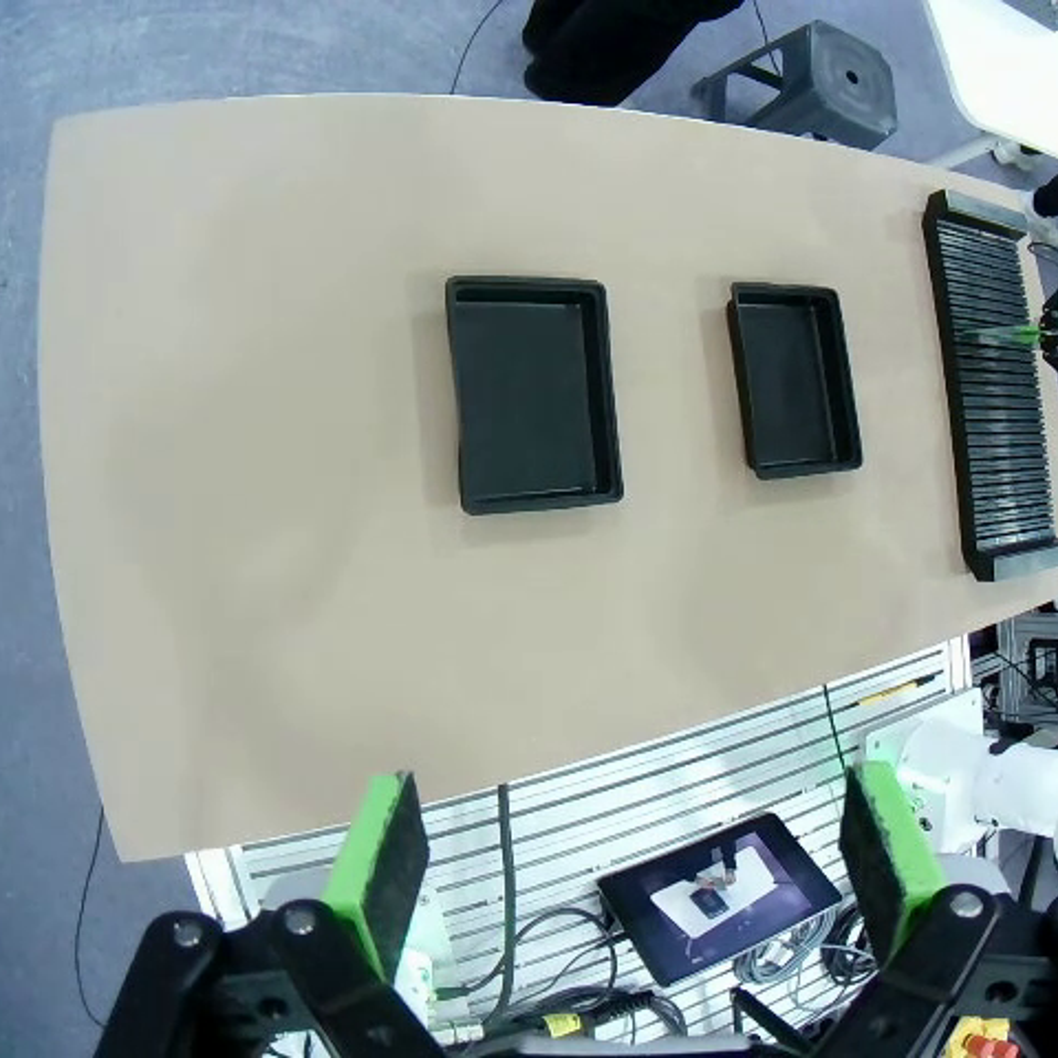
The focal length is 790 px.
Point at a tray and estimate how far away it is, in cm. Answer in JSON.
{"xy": [532, 369], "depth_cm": 65.3}
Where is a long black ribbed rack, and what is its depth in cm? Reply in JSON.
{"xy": [973, 236], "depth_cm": 90.8}
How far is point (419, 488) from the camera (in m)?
0.609
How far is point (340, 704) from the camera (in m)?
0.576
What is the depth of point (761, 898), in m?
0.824
